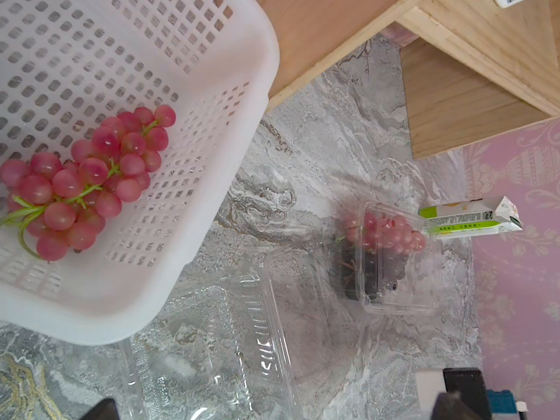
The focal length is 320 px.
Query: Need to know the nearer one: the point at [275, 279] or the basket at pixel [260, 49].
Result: The basket at pixel [260, 49]
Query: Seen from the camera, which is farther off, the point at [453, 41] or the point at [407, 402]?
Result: The point at [407, 402]
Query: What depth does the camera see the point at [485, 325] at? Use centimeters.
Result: 72.5 centimeters
